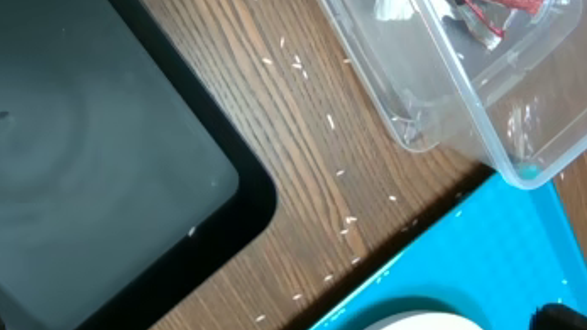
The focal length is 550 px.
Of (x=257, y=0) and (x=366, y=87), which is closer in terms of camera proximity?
(x=257, y=0)

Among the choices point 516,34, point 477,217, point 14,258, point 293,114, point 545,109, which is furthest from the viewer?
point 477,217

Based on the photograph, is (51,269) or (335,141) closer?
(51,269)

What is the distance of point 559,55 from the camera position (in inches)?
16.36

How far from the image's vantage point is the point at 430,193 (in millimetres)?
425

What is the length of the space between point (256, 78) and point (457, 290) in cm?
24.9

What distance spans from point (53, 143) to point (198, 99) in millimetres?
86

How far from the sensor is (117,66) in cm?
30.3

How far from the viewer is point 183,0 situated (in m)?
0.312

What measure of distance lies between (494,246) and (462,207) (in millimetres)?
56

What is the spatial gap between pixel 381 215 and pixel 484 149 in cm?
12.0

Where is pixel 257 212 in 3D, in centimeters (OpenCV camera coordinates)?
(-2.3, 3.0, 35.6)

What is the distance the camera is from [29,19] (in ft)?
0.913

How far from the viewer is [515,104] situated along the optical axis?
41.9 centimetres

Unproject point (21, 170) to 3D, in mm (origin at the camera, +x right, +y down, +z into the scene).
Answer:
(-150, 3, 297)

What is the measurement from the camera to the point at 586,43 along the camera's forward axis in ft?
1.311

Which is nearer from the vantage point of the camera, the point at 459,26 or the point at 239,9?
the point at 239,9

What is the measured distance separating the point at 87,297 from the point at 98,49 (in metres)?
0.149

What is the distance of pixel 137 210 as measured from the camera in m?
0.330

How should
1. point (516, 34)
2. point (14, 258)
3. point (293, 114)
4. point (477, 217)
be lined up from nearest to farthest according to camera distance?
point (14, 258)
point (293, 114)
point (516, 34)
point (477, 217)

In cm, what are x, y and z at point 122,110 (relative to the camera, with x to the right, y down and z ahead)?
(-9.8, -3.1, 31.1)

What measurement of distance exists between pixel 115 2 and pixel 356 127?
178mm

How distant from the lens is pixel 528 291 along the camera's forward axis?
49.5cm
